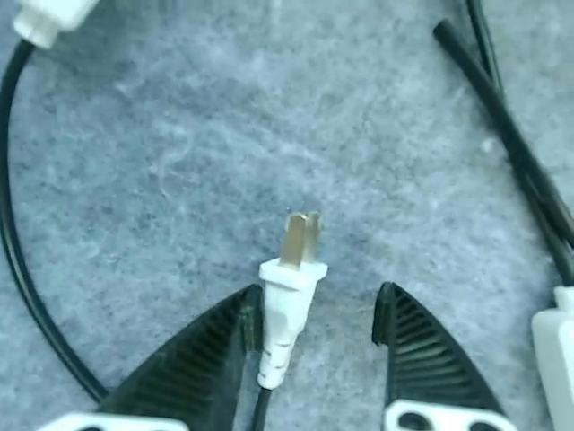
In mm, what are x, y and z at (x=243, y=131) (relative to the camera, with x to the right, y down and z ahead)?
(-17, -26, 125)

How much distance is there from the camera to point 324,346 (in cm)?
13.1

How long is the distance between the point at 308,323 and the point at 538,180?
0.084m

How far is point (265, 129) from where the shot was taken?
12.5 cm

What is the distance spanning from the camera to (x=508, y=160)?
12.8 centimetres

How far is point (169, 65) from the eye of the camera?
0.401 ft

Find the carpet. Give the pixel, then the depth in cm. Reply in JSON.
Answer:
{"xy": [180, 180], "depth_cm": 12.5}

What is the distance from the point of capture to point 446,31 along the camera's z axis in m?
0.122

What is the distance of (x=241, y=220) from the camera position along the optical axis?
12.7 cm

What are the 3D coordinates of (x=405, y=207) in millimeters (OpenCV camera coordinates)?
(34, -3, 128)

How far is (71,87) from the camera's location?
0.122 metres

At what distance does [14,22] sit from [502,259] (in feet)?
0.550

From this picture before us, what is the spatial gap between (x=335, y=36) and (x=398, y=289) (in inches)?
3.09

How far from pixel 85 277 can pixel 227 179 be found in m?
0.054

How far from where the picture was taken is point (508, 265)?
0.131 meters
